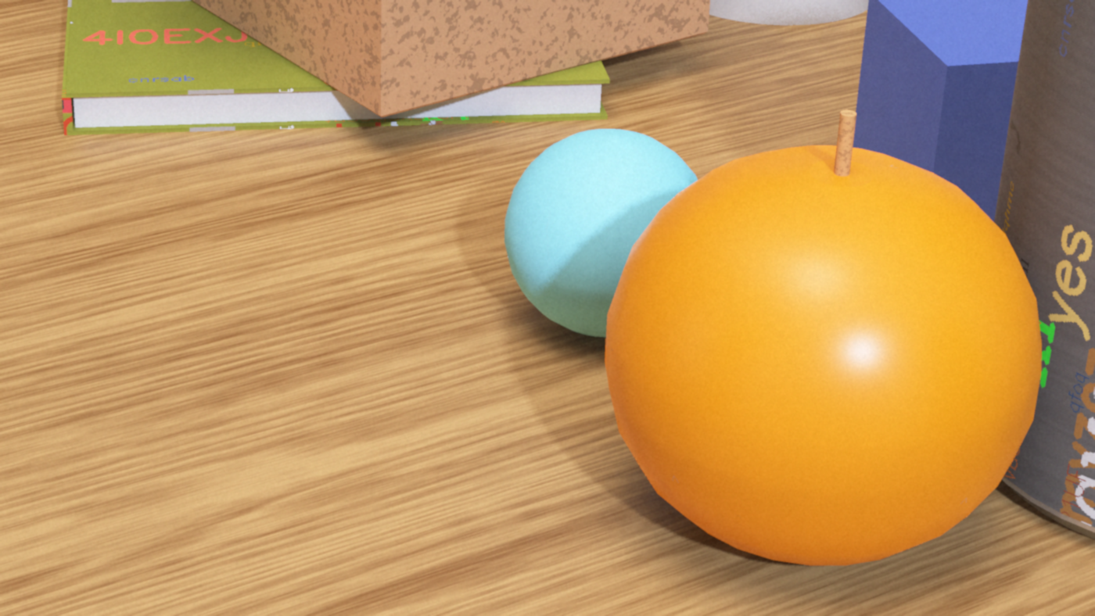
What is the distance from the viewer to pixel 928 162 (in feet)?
1.522

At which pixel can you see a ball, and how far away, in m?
(586, 220), 0.409 m

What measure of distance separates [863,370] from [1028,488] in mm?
65

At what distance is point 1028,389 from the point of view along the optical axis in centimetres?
34.8

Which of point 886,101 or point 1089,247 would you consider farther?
point 886,101

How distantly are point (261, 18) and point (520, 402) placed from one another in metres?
0.156

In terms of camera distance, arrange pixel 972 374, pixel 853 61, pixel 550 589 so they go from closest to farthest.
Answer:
1. pixel 972 374
2. pixel 550 589
3. pixel 853 61

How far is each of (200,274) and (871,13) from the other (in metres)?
0.156

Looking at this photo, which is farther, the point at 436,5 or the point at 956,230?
the point at 436,5

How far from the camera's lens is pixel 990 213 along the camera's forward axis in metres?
0.470

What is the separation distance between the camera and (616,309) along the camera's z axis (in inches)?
14.12

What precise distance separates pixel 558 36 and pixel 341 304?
108mm

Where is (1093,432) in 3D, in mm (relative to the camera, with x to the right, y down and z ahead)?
(89, 20, 366)

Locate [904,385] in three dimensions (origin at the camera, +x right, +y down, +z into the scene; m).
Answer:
(0.053, 0.012, 0.331)

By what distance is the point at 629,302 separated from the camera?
352 mm

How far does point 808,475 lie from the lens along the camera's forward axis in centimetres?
33.5

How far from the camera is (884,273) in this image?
33.3cm

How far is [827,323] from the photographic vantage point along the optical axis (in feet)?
1.085
